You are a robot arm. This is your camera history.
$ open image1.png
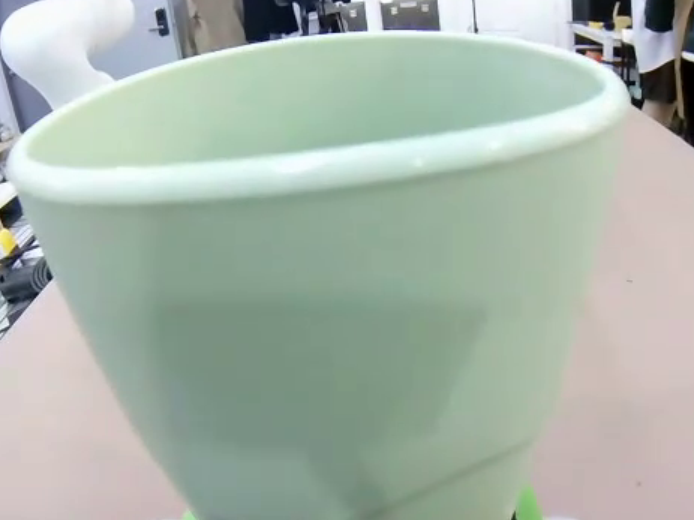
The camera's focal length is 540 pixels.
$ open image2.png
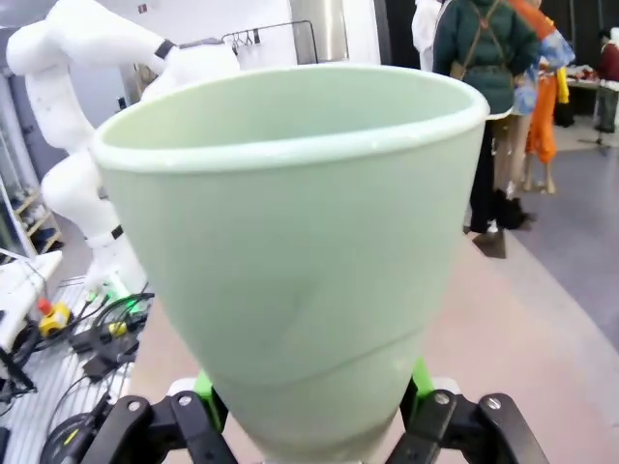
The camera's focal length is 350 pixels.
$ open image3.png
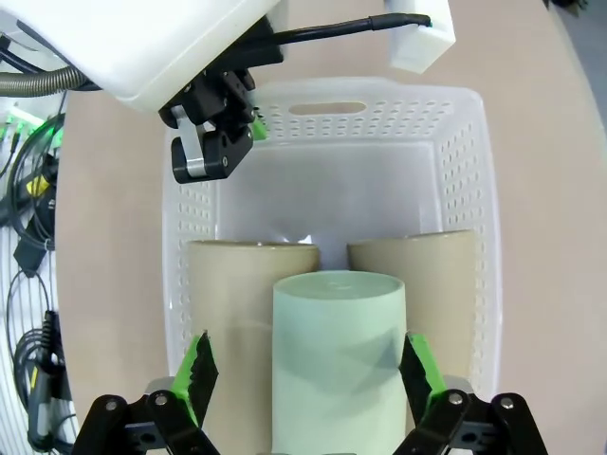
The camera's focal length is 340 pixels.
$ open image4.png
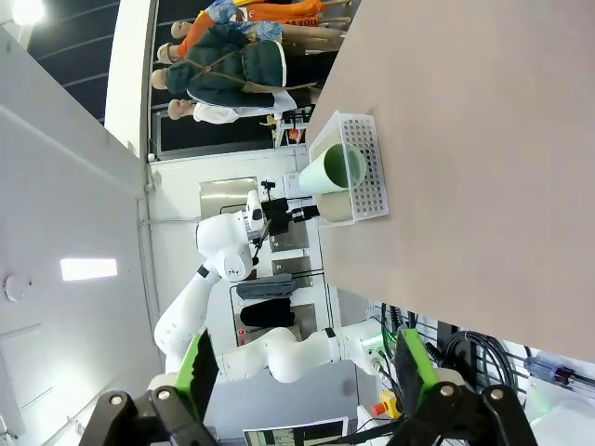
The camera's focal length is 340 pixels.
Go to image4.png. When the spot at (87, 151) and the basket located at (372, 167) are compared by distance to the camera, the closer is the basket located at (372, 167).
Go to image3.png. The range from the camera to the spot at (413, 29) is 3.3 in.
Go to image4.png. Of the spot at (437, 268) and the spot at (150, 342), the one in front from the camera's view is the spot at (437, 268).
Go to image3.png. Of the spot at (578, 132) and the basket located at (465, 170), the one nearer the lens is the basket located at (465, 170).
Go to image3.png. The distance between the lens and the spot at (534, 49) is 10.8 in.
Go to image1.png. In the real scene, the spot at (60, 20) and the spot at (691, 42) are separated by 65.8 in, point to point.
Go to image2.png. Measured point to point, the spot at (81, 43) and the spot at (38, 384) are 28.9 in apart.
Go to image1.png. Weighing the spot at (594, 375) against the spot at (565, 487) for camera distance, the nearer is the spot at (565, 487).
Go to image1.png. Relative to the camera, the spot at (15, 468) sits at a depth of 8.8 in.
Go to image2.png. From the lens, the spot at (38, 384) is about 23.6 in away.
